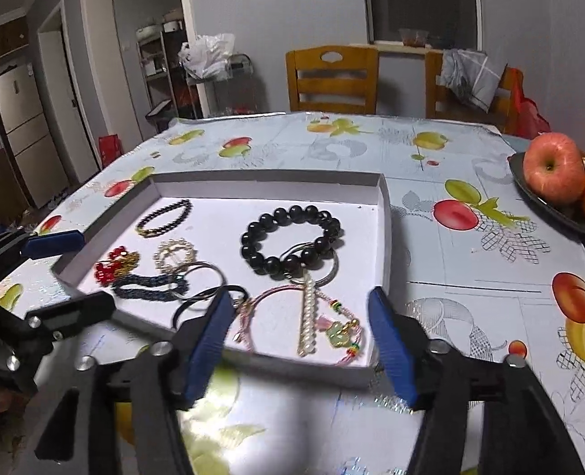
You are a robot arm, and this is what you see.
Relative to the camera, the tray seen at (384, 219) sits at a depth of 20.5 centimetres.
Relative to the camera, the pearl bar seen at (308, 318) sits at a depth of 18.2 centimetres.
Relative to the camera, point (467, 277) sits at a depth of 19.1 centimetres.
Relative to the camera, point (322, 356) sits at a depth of 15.9 centimetres.
